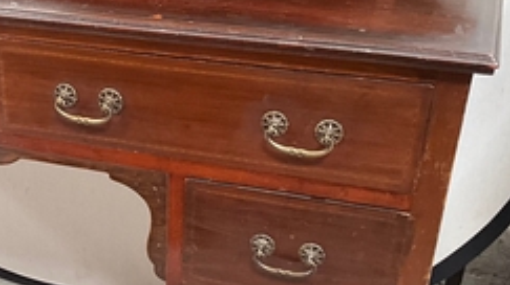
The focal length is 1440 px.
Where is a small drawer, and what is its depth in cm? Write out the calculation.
Pixel: (219, 112)
Edge pixels: (1, 82), (420, 141)
Apparent span = sqrt((420 - 1)^2 + (141 - 82)^2) = 423 px
Physical span ≈ 52.9 cm
Distance = focal length * physical span / apparent span = 1440 * 52.9 / 423 = 180.1 cm
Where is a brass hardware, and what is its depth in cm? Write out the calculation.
Pixel: (322, 137)
Edge pixels: (265, 130), (341, 141)
Apparent span = sqrt((341 - 265)^2 + (141 - 130)^2) = 77 px
Physical span ≈ 9.3 cm
Distance = focal length * physical span / apparent span = 1440 * 9.3 / 77 = 173.9 cm
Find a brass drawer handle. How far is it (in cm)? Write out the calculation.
Pixel: (284, 273)
Edge pixels: (250, 248), (322, 262)
Apparent span = sqrt((322 - 250)^2 + (262 - 248)^2) = 73 px
Physical span ≈ 9.3 cm
Distance = focal length * physical span / apparent span = 1440 * 9.3 / 73 = 183.5 cm
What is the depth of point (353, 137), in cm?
174.2
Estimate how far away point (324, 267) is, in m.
1.847
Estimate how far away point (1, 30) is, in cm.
185.9
